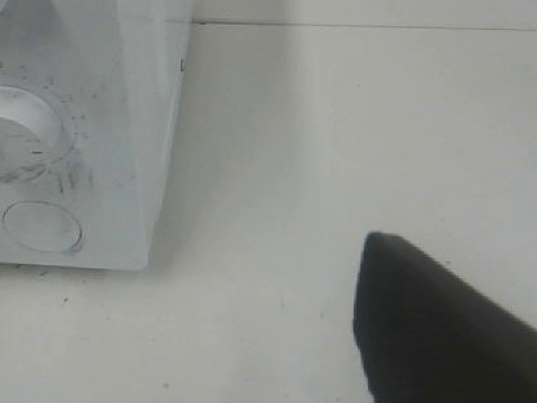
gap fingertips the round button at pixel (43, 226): 0.184 m
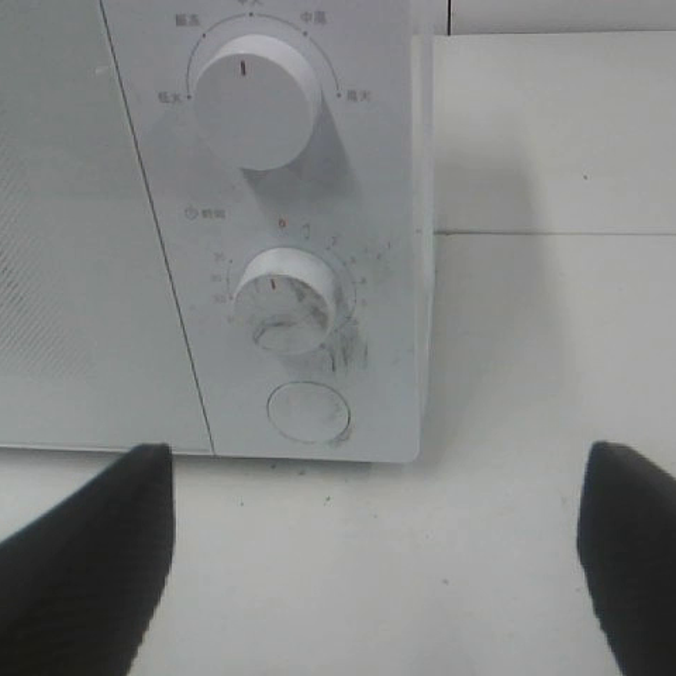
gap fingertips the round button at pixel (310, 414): 0.180 m
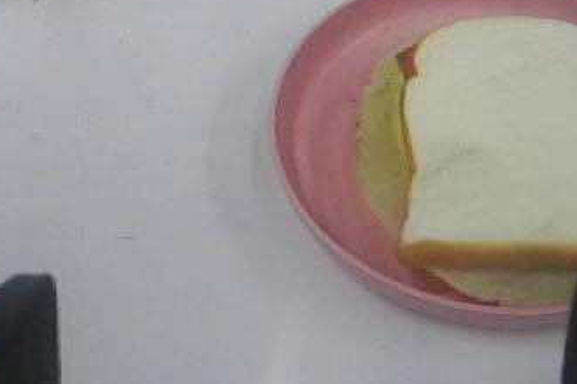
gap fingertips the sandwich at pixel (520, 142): 0.277 m
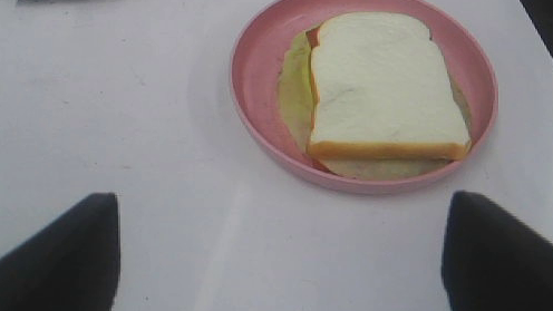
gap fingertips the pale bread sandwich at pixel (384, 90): 0.282 m
